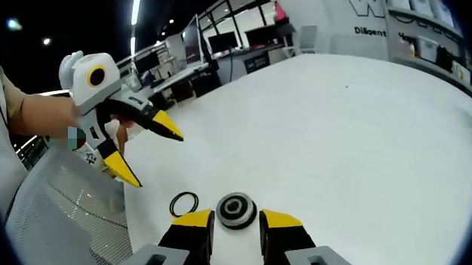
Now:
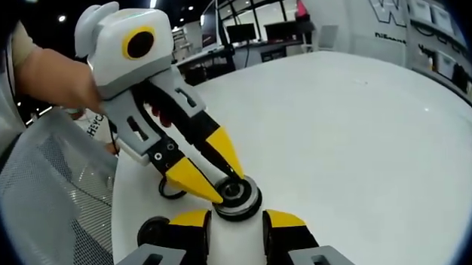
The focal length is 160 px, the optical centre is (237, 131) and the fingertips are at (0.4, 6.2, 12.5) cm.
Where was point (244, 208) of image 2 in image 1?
[243, 219]
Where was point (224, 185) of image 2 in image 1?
[226, 202]
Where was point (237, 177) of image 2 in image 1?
[235, 195]
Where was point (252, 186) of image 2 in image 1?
[247, 201]
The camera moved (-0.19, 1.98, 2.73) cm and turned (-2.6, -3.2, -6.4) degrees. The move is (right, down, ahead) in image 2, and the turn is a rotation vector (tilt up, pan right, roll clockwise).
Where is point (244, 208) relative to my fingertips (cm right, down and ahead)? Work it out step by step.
Same point in image 1: (243, 219)
Lens distortion: too large to triangulate
Depth by eye ≈ 11.6 cm
Right of the camera ≈ 0.6 cm
Down from the camera ≈ 6.1 cm
From the fingertips = (right, down, depth) - fingertips = (0.6, 6.1, 11.6) - (0.4, 6.2, 12.5) = (0.2, -0.1, -0.9) cm
Is that point where the fingertips would close? yes
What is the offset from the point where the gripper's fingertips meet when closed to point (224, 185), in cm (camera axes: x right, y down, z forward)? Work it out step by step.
Same point in image 1: (226, 202)
Lens distortion: small
Corrected for the turn = (226, 202) rotated by (2.6, 3.2, 6.4) degrees = (228, 192)
Shift in y = 192 - 185 = 7 px, too small to triangulate
Depth by eye ≈ 13.6 cm
Right of the camera ≈ -1.2 cm
Down from the camera ≈ 4.8 cm
From the fingertips = (right, down, depth) - fingertips = (-1.2, 4.8, 13.6) - (0.4, 6.2, 12.5) = (-1.6, -1.4, 1.1) cm
Is that point where the fingertips would close? maybe
